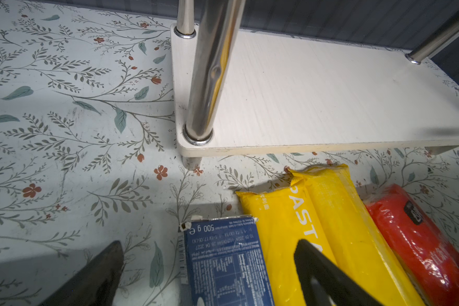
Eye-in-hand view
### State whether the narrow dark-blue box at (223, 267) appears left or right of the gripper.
Right.

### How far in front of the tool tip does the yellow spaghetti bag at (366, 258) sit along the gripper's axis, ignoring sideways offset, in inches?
2.0 in.

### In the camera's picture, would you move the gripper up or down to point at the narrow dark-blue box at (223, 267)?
Down.

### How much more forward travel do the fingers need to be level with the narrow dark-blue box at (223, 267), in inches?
1.1 in.

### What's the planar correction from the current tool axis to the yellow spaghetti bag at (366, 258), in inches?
6.4 in to the right; 3.5 in down.

